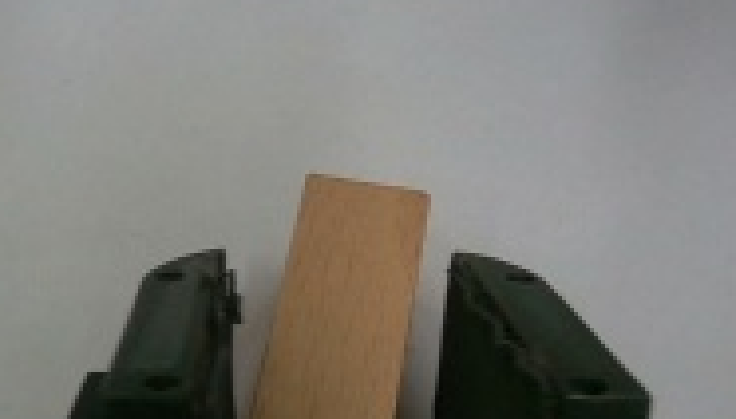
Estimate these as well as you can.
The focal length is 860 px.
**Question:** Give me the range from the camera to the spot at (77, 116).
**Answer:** Its depth is about 13.7 cm.

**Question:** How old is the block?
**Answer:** I can't tell its age from the photo.

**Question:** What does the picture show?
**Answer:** A light brown wooden block sits between two dark gripper fingers over a plain pale grey surface.

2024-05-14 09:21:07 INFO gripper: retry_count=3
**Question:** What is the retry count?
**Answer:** The retry count is 3.

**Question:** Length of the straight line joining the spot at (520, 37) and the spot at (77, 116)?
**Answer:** My estimate is 7.3 cm.

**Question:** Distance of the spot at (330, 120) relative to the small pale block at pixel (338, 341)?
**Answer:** I'd say 5.2 cm.

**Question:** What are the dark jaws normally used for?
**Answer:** Gripping and holding objects

